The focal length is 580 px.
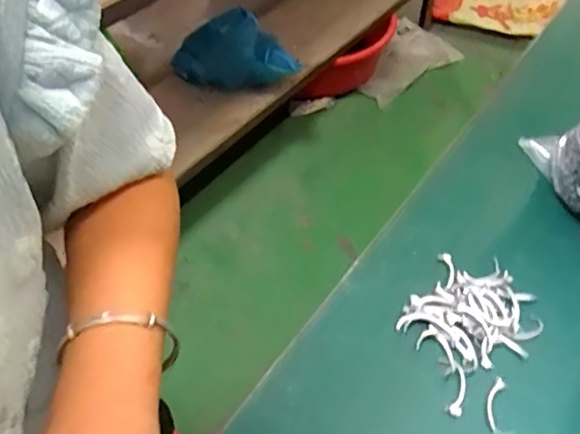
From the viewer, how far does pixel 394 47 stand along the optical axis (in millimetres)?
1734

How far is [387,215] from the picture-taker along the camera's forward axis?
1335 mm

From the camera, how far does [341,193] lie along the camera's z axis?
1395 mm

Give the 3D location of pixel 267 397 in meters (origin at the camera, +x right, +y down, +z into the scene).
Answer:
(-0.012, 0.100, 0.319)

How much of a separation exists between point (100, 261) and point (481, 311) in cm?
22.6

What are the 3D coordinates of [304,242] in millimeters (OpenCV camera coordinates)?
(32, 56, 1269)

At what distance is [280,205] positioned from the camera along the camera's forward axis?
4.399 ft

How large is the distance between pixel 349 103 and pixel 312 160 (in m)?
0.228

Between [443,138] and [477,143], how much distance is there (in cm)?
111.7

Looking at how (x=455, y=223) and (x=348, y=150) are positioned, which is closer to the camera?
(x=455, y=223)

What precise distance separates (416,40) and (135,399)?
161.7 centimetres

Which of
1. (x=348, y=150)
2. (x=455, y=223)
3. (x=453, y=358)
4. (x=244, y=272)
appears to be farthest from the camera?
(x=348, y=150)

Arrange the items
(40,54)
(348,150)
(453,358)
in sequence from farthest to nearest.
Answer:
(348,150)
(453,358)
(40,54)

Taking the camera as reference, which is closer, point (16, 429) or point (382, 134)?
point (16, 429)

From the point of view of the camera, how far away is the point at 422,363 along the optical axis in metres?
0.330

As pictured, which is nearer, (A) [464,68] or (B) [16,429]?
(B) [16,429]

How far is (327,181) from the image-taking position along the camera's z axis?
4.660 ft

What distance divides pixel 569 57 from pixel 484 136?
0.926ft

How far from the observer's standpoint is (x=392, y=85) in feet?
5.103

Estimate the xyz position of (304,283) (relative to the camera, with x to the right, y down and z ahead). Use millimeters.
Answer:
(30, 139, 1196)

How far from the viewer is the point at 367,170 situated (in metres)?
1.454

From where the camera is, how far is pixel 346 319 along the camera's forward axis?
13.69 inches
